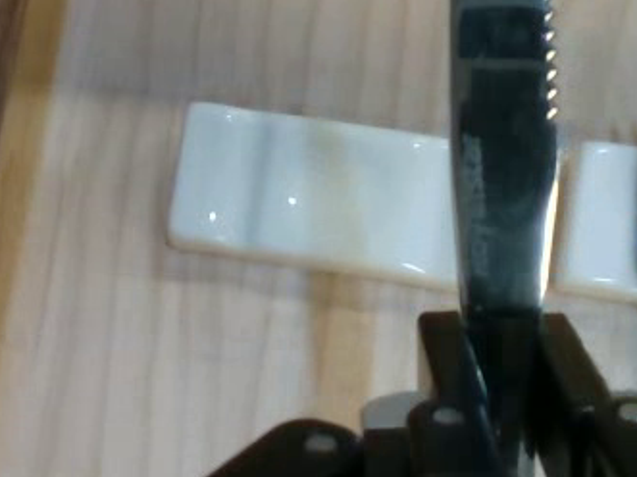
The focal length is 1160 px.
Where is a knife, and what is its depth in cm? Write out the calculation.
Position in the image: (503, 70)
Edges: (451, 85), (553, 85)
Size in pixels = 553 - 451 = 102 px
Physical size ~ 1.4 cm
Depth = focal length * physical size / size in pixels = 1160 * 1.4 / 102 = 15.9 cm
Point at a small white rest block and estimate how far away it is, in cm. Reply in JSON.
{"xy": [322, 195], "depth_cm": 35.0}
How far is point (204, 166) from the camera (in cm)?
35.5
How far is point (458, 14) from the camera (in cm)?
16.0
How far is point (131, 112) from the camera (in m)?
0.383
